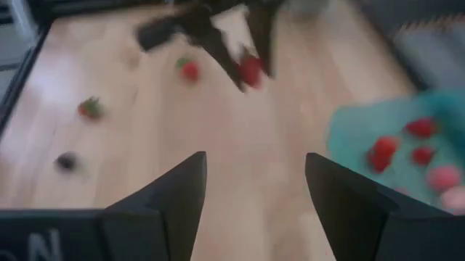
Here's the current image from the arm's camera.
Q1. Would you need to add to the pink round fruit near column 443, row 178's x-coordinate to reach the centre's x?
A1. No

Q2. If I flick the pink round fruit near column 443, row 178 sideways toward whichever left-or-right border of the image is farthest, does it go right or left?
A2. Left

